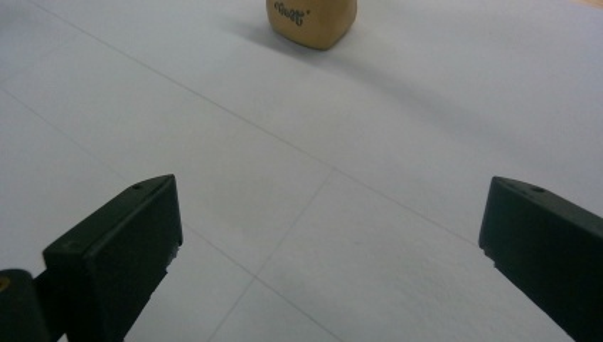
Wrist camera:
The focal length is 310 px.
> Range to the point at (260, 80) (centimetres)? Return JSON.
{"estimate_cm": 27.4}
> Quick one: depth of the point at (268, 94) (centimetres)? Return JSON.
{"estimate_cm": 26.4}
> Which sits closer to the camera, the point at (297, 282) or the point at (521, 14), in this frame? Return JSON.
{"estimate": "point at (297, 282)"}
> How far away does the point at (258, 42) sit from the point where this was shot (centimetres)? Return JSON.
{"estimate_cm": 29.9}
